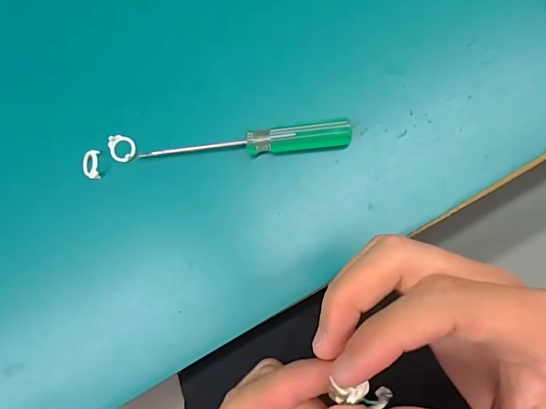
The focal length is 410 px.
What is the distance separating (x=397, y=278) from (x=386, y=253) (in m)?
0.010

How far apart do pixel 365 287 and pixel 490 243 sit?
987mm

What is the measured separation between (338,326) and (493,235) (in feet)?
3.251

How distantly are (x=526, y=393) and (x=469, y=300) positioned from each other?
46mm

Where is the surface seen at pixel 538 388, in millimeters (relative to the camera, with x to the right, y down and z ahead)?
(93, 64, 140)

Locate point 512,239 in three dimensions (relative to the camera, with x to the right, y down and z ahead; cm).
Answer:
(58.4, 8.4, 97.9)

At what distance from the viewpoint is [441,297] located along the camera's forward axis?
0.131 metres

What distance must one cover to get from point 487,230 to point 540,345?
972mm

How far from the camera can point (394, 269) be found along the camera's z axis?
15.4 centimetres

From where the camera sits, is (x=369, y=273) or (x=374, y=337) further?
(x=369, y=273)

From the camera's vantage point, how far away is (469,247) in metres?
1.015

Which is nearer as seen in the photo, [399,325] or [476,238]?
[399,325]

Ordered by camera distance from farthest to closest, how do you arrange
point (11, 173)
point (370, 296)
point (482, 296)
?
point (11, 173), point (370, 296), point (482, 296)

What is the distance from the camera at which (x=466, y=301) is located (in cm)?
13.1

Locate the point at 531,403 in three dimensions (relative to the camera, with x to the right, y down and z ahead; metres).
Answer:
(0.091, 0.070, 0.141)

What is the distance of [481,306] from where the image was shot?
131 mm

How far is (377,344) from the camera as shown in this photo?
0.133 meters

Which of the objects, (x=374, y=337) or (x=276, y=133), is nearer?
(x=374, y=337)

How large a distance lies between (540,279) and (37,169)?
3.480 feet

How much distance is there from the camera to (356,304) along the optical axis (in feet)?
0.504

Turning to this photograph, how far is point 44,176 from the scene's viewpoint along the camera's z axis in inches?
12.93

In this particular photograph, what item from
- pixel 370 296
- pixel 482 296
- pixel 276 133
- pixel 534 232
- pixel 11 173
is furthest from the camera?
pixel 534 232

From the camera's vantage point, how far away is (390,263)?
0.155m
